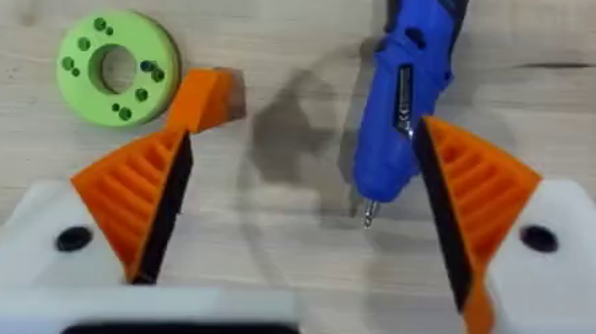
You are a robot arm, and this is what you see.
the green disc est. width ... 9.1 centimetres.
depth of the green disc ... 36.6 centimetres.
